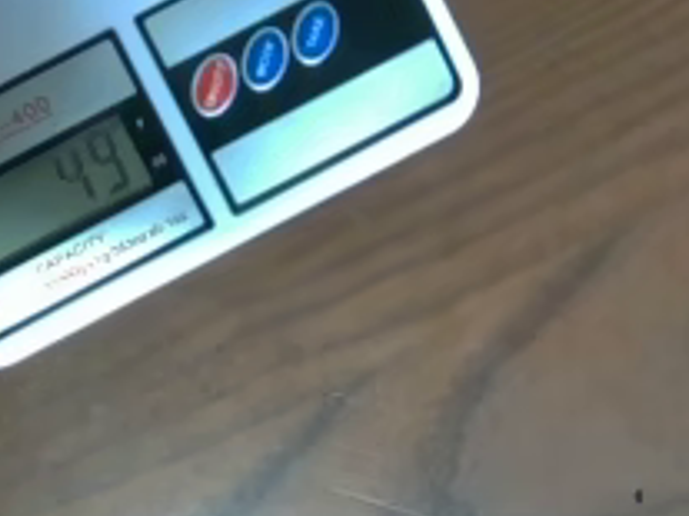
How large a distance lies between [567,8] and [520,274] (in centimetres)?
7.4

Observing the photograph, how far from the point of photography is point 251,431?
284mm

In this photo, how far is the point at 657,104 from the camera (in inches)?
12.45

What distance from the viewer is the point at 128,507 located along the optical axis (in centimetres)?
27.5

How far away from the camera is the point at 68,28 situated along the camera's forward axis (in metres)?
0.262

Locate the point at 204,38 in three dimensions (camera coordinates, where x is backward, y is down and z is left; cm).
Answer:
(-27.1, -5.5, 3.6)

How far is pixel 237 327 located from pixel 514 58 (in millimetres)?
105

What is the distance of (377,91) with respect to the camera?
0.283 metres

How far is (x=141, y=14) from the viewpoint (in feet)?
0.876

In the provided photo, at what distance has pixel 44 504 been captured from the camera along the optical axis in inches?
10.63

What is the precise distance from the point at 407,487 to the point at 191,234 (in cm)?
8.8

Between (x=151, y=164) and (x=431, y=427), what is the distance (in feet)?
0.331

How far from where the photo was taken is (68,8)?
26.2 centimetres

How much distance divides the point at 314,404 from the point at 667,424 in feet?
0.308

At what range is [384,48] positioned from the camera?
28.3cm

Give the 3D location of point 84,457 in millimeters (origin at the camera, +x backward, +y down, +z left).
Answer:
(-274, 52, 68)

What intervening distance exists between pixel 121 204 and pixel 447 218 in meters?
0.089

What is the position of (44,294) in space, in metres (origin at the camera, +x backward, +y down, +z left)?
(-0.260, 0.009, 0.075)
